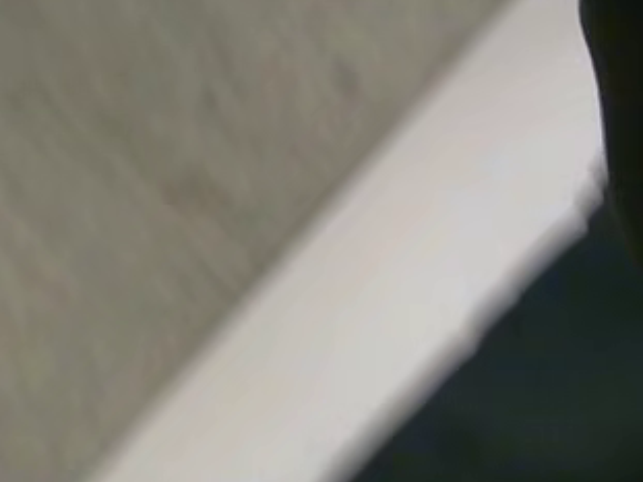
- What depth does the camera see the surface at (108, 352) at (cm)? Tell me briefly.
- I'd estimate 66.5 cm.
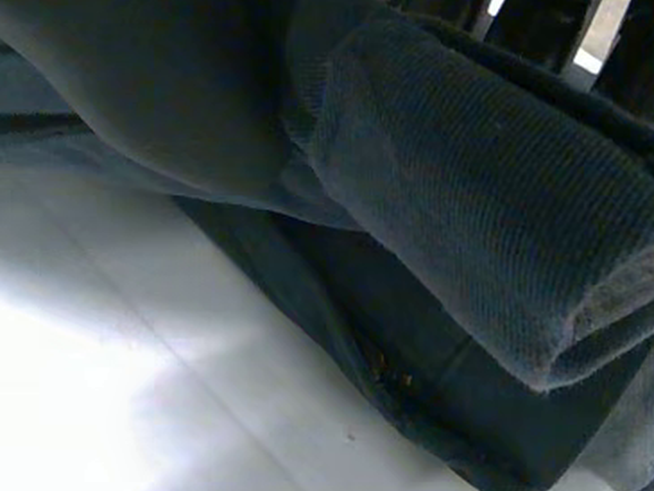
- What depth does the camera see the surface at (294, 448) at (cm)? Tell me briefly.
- I'd estimate 18.8 cm.
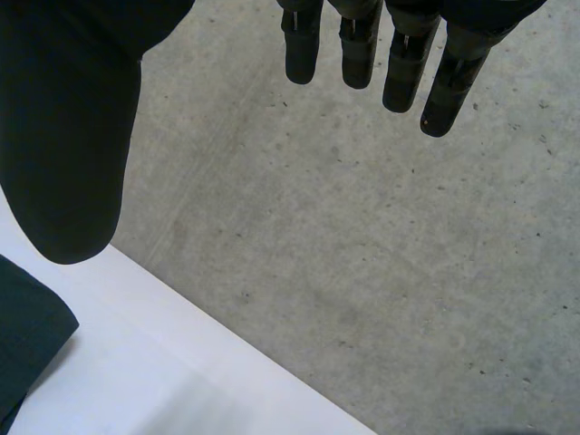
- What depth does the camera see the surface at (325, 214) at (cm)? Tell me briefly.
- I'd estimate 66.6 cm.
